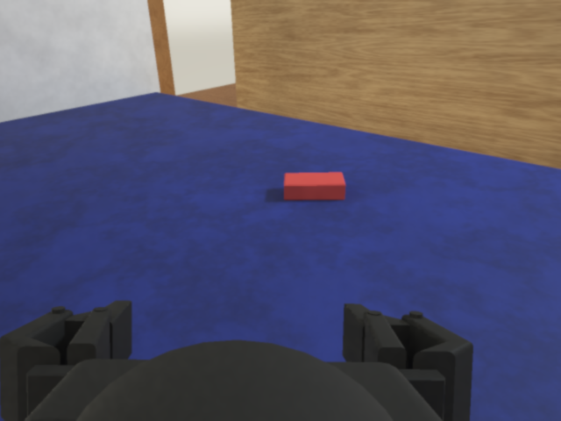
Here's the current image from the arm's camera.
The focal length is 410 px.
Point (506, 247) sits 13 inches from the camera.
Looking through the camera, the block at (314, 186) is about 16 inches away.
Seen from the camera, point (314, 104) lies at a depth of 41 inches.
Point (272, 26) lies at a distance from point (281, 67) of about 4 inches.
